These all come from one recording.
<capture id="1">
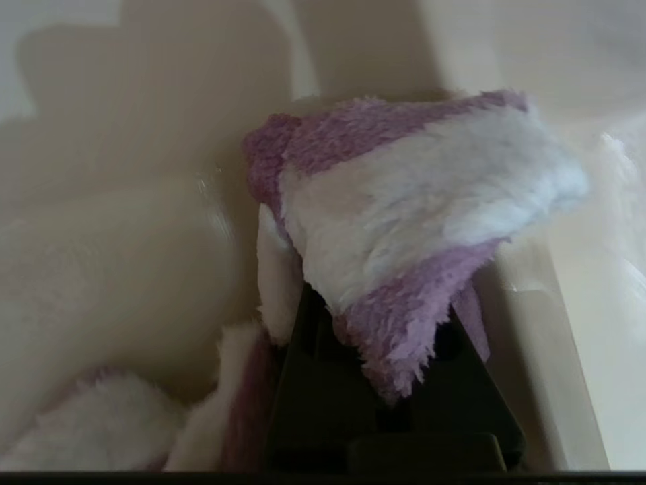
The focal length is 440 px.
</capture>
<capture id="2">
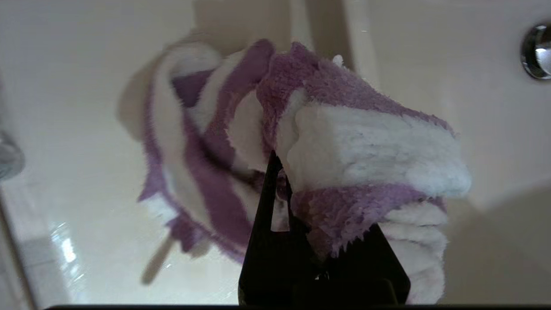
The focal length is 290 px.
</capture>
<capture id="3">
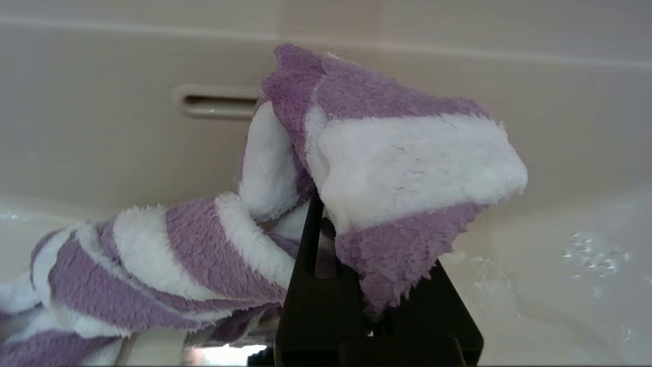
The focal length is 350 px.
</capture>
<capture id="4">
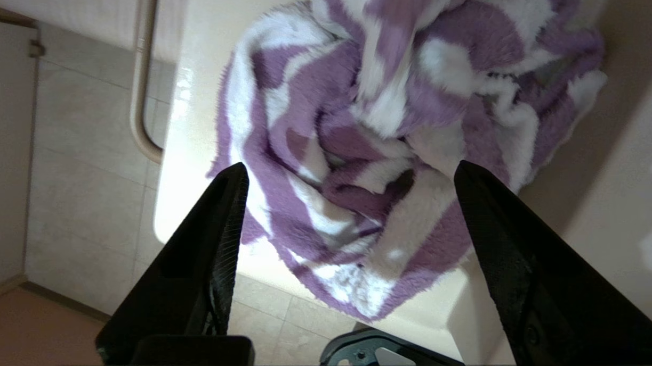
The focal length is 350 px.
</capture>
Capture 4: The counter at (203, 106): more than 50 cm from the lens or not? No
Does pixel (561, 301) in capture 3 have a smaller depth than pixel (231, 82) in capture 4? No
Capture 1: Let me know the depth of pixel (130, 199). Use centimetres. 14.4 cm
